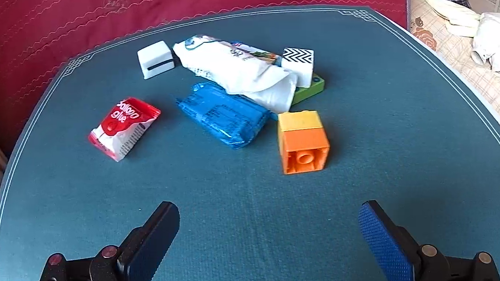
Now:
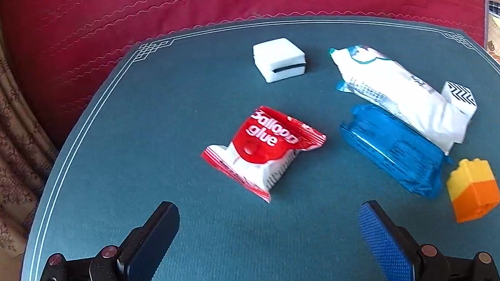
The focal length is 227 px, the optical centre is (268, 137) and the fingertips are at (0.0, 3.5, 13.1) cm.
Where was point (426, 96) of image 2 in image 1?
[239, 63]
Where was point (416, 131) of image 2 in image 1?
[237, 95]
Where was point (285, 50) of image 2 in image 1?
[159, 50]
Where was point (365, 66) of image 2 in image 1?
[193, 51]
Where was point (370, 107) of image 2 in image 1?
[207, 84]
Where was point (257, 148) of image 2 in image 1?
[115, 126]
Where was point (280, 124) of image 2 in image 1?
[131, 107]
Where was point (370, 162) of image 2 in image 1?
[202, 128]
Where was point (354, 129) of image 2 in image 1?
[182, 102]
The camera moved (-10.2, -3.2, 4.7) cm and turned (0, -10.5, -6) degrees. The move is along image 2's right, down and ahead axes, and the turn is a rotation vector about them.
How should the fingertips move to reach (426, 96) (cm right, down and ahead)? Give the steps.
In image 1: (239, 63)
Lens distortion: too large to triangulate
Estimated depth ≈ 13.7 cm
Right of the camera ≈ 11.7 cm
Down from the camera ≈ -3.0 cm
From the fingertips = (right, down, depth) - fingertips = (11.7, -3.0, 13.7) - (0.0, 3.5, 13.1) = (11.7, -6.5, 0.6) cm
If I closed now, would that point be between the fingertips? no
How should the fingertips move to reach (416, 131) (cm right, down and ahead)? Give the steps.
In image 1: (237, 95)
Lens distortion: too large to triangulate
Estimated depth ≈ 15.2 cm
Right of the camera ≈ 11.7 cm
Down from the camera ≈ -0.5 cm
From the fingertips = (right, down, depth) - fingertips = (11.7, -0.5, 15.2) - (0.0, 3.5, 13.1) = (11.7, -4.0, 2.1) cm
If I closed now, would that point be between the fingertips? no
